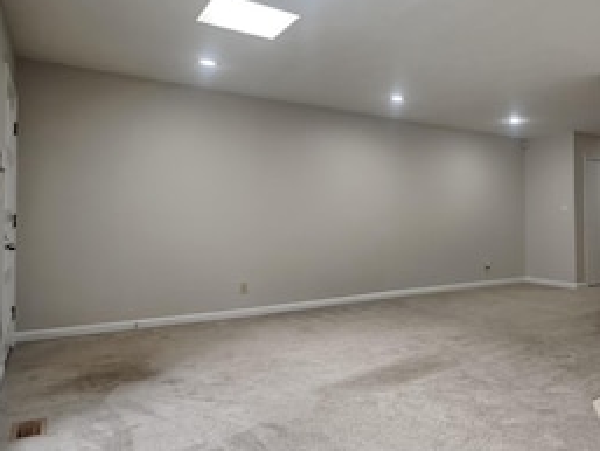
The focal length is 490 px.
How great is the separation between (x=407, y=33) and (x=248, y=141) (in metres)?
2.70

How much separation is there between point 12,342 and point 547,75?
5193 mm

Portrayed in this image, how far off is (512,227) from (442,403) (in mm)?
5176

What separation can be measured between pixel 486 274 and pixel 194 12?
539 cm

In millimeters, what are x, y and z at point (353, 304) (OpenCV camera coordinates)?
(760, 974, 6172)

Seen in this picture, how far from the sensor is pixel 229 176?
5803mm

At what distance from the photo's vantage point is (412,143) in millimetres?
6593

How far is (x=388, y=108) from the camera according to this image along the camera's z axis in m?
5.97

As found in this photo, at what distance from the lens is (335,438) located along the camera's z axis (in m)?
2.55

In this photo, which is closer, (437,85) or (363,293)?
(437,85)

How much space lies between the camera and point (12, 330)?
16.7ft

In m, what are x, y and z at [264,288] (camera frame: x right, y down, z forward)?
(-0.26, 0.70, 5.97)

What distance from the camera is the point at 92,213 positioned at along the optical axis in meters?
5.39

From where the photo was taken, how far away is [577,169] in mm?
6256

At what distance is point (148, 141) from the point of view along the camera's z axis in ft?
18.1

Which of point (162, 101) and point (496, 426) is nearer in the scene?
point (496, 426)

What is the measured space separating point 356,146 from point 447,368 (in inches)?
140

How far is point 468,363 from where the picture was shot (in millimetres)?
3504

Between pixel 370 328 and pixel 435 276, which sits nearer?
pixel 370 328

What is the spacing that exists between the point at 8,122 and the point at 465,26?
11.2 ft

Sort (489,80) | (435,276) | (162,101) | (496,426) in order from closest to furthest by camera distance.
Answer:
(496,426), (489,80), (162,101), (435,276)

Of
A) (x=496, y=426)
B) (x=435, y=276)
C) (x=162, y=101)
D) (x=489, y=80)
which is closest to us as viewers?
(x=496, y=426)

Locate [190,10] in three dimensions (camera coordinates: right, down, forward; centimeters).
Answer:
(-63, -144, 358)
